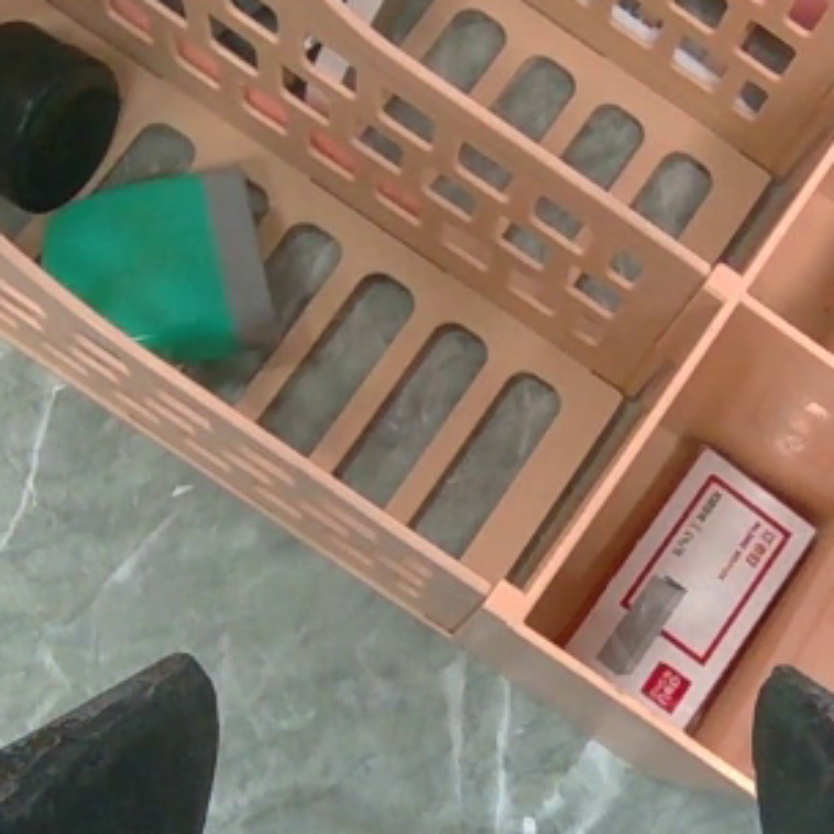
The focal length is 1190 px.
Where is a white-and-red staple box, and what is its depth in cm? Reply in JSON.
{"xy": [695, 585], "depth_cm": 30.6}
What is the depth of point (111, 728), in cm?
11.3
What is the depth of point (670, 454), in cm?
31.8
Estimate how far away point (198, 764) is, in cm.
14.1
